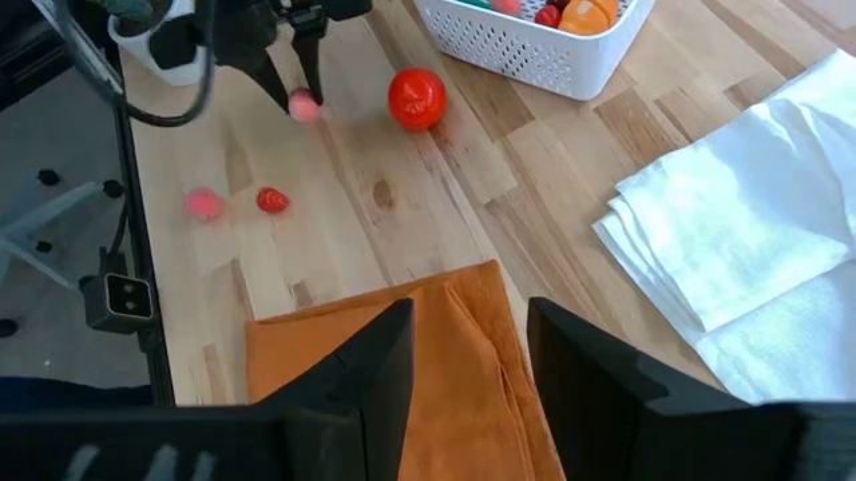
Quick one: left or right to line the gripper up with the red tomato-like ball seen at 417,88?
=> left
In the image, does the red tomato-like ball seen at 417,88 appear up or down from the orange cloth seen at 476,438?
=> up
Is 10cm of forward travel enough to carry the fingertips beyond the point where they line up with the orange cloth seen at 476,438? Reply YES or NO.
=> NO
